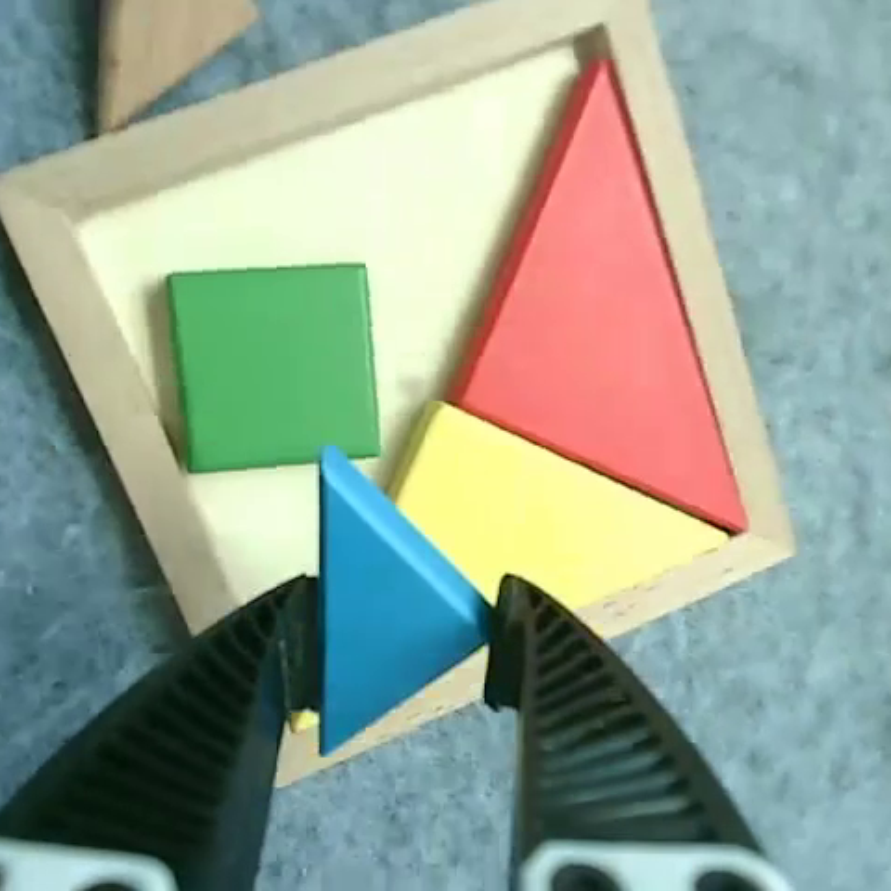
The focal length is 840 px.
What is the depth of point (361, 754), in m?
0.17
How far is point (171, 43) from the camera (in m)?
0.14
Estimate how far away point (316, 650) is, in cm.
11.9
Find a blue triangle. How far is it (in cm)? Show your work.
Position in the image: (383, 620)
Edge pixels: (320, 600), (483, 600)
Apparent span = 483 − 320 = 163 px
Physical span ≈ 2.2 cm
Depth = focal length × physical span ÷ apparent span = 840 × 2.2 ÷ 163 = 11.3 cm
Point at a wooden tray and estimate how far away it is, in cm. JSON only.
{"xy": [329, 101], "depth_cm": 14.3}
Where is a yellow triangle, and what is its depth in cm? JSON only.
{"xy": [552, 522], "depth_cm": 16.0}
